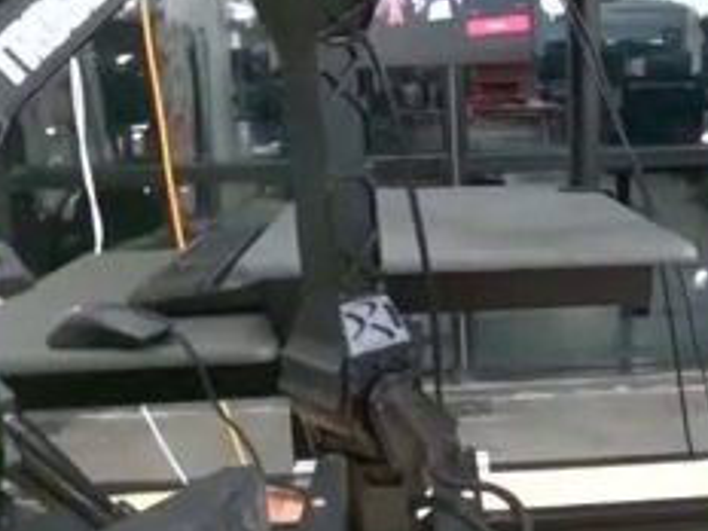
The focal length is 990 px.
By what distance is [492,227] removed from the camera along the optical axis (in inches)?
45.85

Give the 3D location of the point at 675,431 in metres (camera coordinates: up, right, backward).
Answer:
(-0.513, 0.997, -2.929)

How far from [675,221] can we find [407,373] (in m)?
3.065

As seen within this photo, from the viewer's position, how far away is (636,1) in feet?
11.121

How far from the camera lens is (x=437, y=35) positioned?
107.5 cm

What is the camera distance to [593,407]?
3207mm

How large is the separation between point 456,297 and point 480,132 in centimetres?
247.7

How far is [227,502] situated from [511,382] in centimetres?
347.0

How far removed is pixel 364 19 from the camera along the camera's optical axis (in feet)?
1.855

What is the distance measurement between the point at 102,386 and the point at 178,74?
2.774 m

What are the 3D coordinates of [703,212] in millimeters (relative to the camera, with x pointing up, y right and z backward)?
(195, 1249, -3405)

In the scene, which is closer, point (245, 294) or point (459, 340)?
point (245, 294)

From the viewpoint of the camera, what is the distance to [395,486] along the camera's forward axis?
60.1 cm

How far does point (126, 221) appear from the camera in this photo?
3.728 metres

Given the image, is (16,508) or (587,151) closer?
(16,508)

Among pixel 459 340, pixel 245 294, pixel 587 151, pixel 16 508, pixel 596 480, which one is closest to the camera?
pixel 16 508

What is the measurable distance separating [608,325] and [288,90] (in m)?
3.052

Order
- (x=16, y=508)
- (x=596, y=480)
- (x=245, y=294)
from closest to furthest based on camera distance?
(x=16, y=508), (x=596, y=480), (x=245, y=294)

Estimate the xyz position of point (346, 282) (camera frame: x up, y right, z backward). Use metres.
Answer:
(-0.010, -0.002, -0.582)

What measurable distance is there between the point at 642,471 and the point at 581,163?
2.448 feet

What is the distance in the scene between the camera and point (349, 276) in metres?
0.583

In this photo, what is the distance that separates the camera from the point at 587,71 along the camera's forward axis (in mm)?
1355
